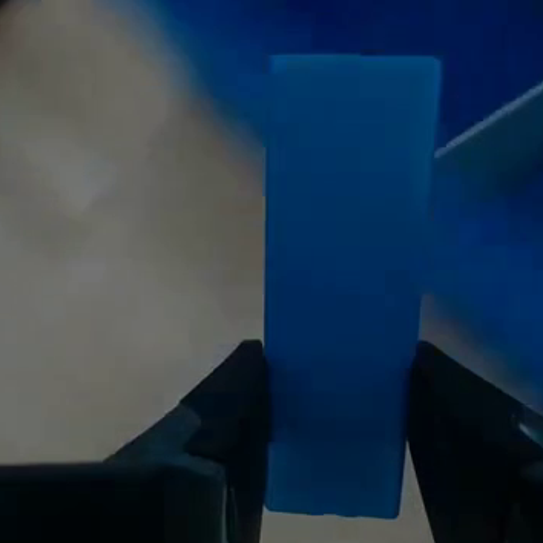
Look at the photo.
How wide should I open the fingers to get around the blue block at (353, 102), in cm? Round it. 3 cm
